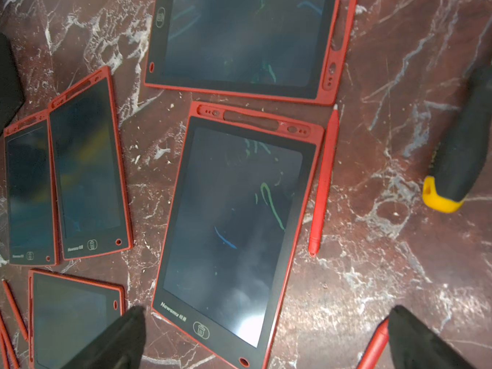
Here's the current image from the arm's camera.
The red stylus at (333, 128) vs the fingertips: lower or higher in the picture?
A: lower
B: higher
B
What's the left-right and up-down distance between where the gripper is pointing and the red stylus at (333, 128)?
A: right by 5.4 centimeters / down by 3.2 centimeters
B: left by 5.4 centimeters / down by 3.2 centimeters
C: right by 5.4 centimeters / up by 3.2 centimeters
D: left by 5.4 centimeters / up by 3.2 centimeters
C
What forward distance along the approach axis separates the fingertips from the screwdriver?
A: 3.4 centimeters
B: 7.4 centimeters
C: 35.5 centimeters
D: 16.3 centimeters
B
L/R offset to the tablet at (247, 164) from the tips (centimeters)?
Left by 1.8 centimeters
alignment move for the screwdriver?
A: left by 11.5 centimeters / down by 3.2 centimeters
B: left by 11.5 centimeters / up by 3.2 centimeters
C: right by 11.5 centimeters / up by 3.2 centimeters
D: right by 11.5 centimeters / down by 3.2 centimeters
C
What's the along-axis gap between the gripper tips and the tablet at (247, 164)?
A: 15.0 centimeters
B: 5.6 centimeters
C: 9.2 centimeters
A
